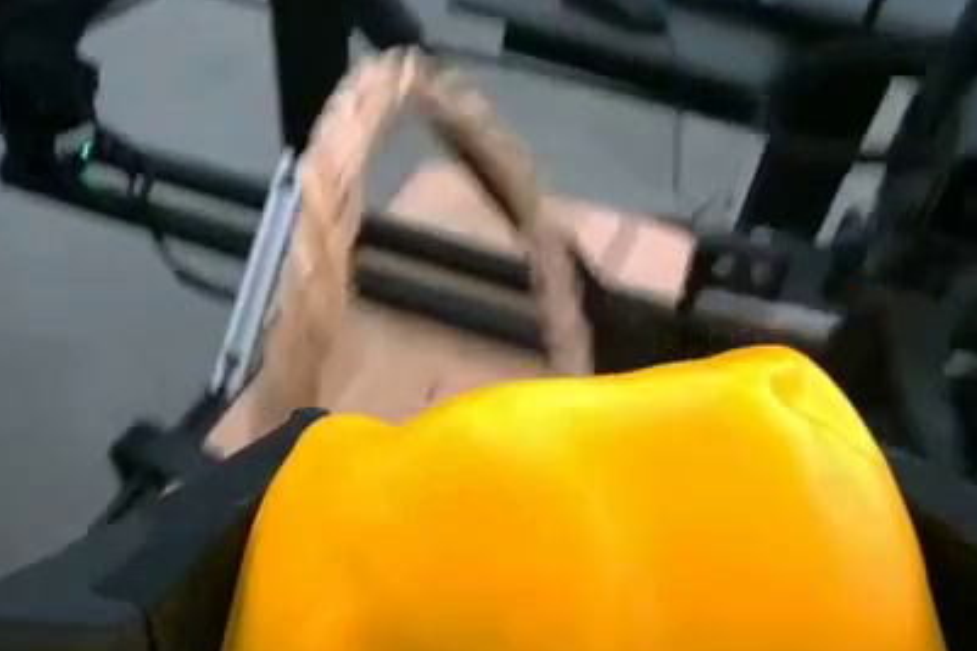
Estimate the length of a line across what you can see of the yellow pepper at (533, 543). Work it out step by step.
Physical span ≈ 6.2 cm
Endpoints: (249, 543), (917, 543)
Span in the image = 917 − 249 = 668 px
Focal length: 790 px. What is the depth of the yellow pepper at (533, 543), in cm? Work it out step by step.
Depth = focal length × physical span / span in the image = 790 × 6.2 / 668 = 7.3 cm
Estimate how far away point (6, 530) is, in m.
1.234
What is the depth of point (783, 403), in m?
0.077
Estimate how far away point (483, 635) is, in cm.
6.6
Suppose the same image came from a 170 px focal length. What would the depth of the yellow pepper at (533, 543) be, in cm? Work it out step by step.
Depth = focal length × physical span / span in the image = 170 × 6.2 / 668 = 1.6 cm
